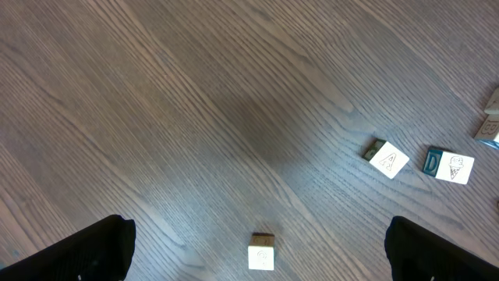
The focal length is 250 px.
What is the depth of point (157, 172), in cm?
34.3
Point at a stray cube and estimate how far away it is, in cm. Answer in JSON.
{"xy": [260, 248], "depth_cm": 30.1}
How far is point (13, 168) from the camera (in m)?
0.379
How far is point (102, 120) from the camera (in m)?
0.349
